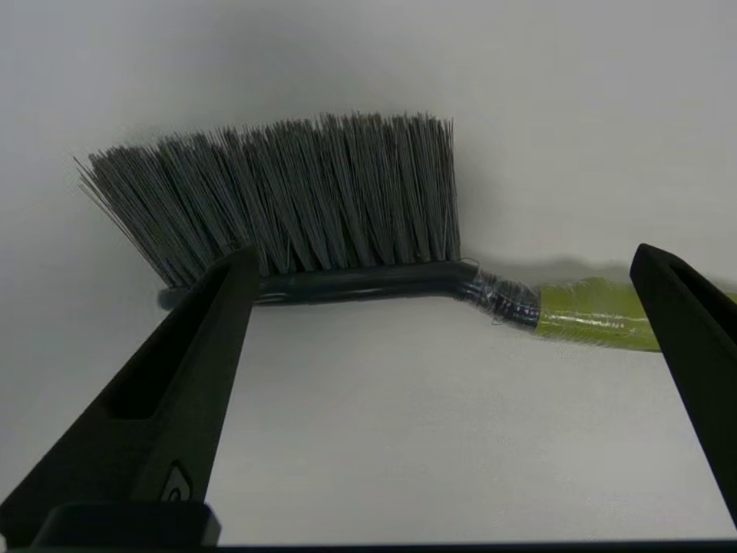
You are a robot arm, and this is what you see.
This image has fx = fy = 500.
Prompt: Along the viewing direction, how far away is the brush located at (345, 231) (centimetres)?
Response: It's 19.9 centimetres away.

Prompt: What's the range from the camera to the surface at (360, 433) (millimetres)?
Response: 237 millimetres, roughly.

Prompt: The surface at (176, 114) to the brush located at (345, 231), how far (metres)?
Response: About 0.117 metres, straight-line.

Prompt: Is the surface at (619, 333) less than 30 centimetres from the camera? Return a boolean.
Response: true

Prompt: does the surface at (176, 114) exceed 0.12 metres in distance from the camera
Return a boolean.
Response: true

